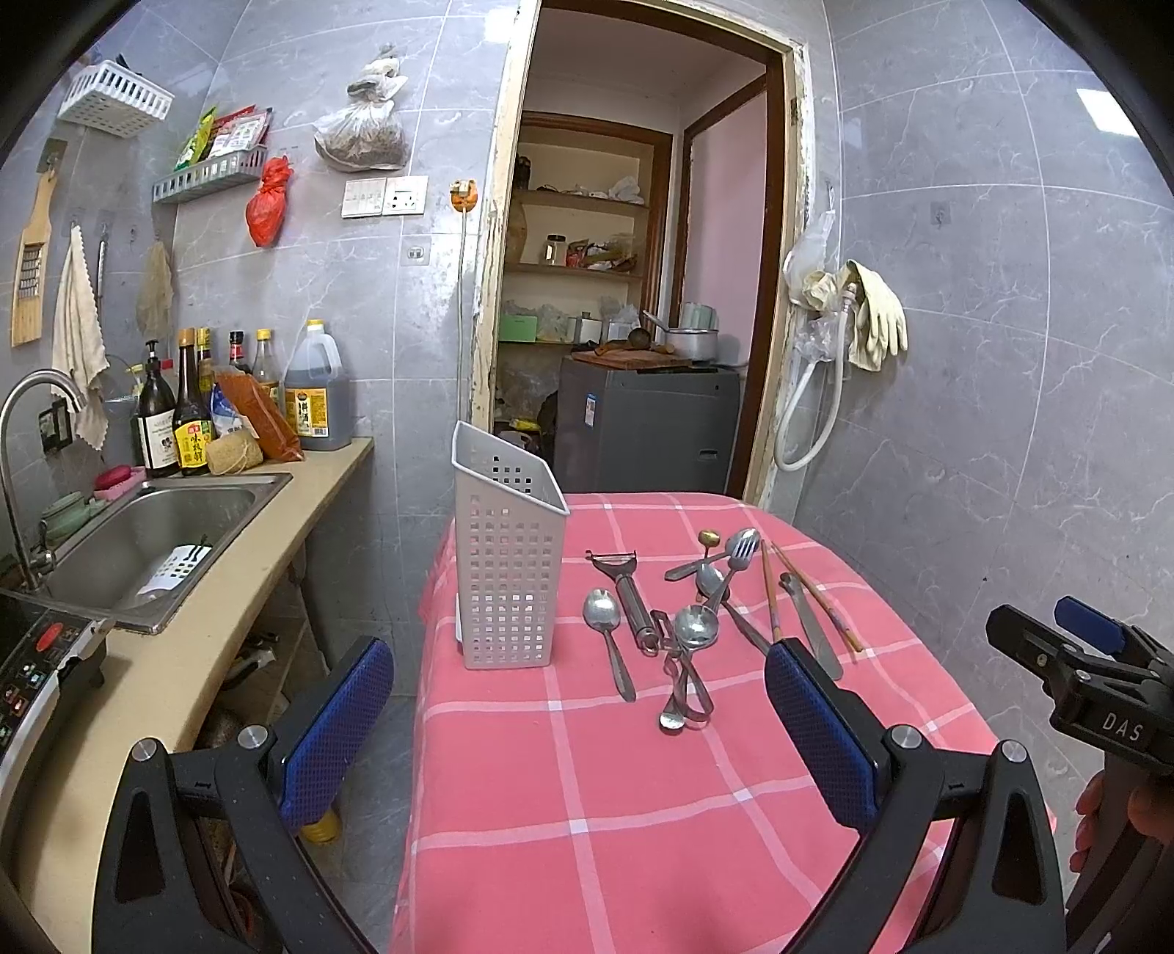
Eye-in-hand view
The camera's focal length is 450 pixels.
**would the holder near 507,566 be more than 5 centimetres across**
Yep

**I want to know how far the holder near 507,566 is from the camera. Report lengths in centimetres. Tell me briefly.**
Seen from the camera, the holder near 507,566 lies at a depth of 30.0 centimetres.

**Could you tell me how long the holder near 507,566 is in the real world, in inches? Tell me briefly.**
The length of the holder near 507,566 is about 7.3 inches.

